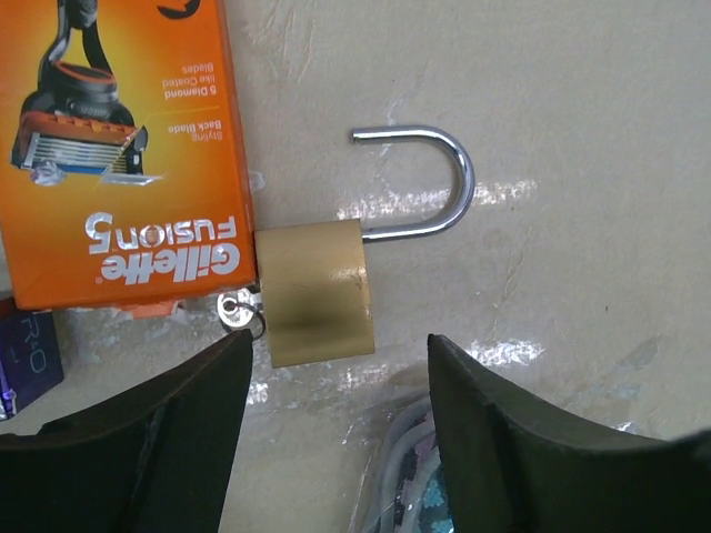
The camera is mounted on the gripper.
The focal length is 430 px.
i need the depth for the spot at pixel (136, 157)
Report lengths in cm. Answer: Around 18.1 cm
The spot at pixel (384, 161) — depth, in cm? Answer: Around 21.6 cm
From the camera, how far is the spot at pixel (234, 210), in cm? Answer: Around 18.7 cm
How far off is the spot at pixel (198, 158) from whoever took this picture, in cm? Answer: Around 18.4 cm
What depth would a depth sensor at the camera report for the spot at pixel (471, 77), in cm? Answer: Around 21.6 cm
